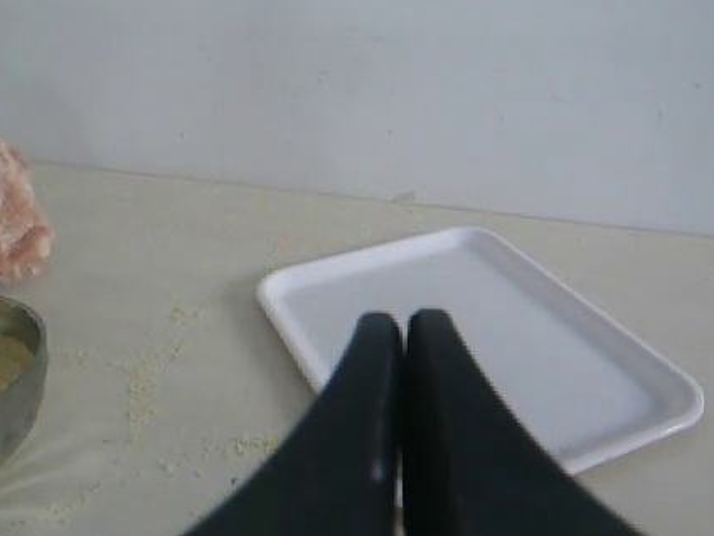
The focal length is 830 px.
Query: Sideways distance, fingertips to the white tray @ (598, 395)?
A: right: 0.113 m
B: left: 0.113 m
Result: A
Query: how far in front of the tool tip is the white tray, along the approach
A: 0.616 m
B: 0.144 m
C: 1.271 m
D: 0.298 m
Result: D
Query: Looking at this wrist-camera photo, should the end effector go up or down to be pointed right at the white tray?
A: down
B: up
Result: A
